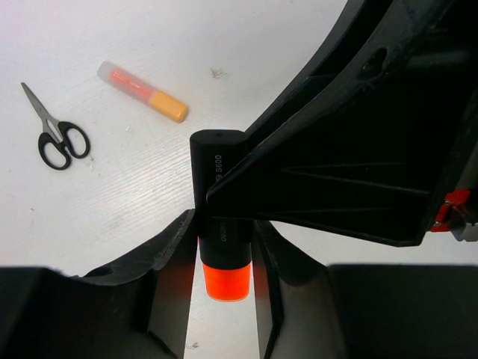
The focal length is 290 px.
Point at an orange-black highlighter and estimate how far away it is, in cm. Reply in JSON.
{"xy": [218, 149], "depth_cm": 12.0}
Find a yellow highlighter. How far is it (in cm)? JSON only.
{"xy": [112, 74], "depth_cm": 36.3}
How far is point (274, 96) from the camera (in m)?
0.39
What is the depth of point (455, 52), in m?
0.07
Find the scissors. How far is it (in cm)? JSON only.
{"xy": [62, 127], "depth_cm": 35.8}
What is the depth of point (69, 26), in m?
0.36
